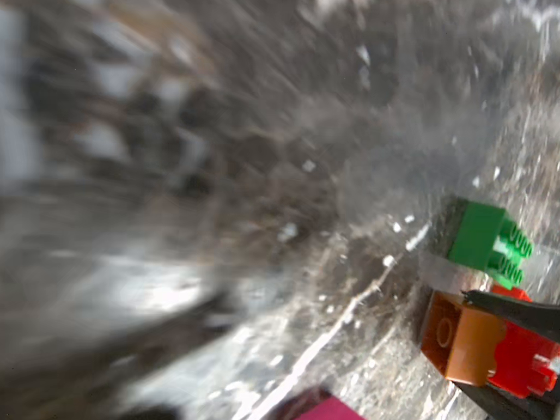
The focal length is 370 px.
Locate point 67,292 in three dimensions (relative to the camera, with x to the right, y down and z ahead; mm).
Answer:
(-39, 15, 71)

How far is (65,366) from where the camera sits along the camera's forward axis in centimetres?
7.4

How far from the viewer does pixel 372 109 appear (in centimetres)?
11.8

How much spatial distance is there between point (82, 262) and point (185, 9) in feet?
0.16

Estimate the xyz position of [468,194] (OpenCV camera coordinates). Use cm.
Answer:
(10.0, -0.8, 18.6)

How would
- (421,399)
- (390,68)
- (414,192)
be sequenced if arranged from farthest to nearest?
1. (421,399)
2. (414,192)
3. (390,68)

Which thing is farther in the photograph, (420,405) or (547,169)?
(547,169)

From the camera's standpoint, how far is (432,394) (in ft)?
0.72

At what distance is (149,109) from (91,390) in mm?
55

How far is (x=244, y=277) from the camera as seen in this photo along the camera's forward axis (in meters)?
0.10

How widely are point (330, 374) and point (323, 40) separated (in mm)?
109

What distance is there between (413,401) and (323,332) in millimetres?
116

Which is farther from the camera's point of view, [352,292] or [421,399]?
[421,399]

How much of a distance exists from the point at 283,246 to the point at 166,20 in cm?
5.8

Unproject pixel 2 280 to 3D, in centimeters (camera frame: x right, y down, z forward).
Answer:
(-4.6, 1.1, 6.5)

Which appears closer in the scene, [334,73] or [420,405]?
[334,73]

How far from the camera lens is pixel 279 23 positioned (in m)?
0.09

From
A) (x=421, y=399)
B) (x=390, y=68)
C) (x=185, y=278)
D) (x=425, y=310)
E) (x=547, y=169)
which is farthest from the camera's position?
(x=547, y=169)

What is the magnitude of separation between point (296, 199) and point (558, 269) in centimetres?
47.8

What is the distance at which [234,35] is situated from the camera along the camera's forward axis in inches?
3.25

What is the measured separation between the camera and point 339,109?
109mm

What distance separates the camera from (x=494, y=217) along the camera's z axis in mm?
177

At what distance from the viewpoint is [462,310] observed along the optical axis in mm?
155
